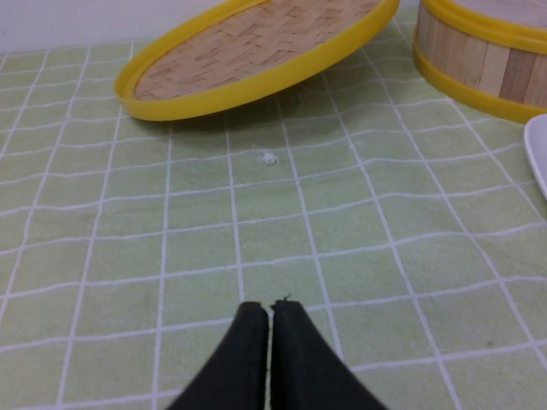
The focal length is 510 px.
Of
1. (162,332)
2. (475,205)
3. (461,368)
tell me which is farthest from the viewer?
(475,205)

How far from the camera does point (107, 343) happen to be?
0.914 ft

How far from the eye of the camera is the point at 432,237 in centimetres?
32.1

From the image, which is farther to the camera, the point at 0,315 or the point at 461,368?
the point at 0,315

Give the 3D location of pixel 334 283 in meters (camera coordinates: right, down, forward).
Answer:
(0.036, 0.046, 0.300)

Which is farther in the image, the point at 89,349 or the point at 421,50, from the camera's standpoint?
the point at 421,50

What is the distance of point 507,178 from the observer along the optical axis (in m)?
0.36

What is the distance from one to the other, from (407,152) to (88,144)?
259 mm

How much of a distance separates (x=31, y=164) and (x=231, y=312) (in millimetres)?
231

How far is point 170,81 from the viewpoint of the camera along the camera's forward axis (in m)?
0.48

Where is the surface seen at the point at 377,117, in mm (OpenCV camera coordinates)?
(86, -73, 428)

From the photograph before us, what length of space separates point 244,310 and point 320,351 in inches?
0.93

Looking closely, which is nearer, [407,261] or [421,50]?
[407,261]

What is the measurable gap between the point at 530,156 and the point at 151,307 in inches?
10.07

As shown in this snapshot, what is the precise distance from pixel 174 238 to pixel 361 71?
0.847ft

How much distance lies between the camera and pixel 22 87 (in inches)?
20.39

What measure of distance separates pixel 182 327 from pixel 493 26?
1.013ft

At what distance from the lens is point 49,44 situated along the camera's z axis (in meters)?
0.59

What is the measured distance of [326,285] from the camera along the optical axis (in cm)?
30.0

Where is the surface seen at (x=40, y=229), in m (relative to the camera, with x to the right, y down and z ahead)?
(-0.161, 0.017, 0.352)

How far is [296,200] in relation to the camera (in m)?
0.36

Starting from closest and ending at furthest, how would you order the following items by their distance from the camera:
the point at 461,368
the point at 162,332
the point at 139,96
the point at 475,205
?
1. the point at 461,368
2. the point at 162,332
3. the point at 475,205
4. the point at 139,96

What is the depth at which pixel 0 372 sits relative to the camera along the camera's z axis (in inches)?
10.58
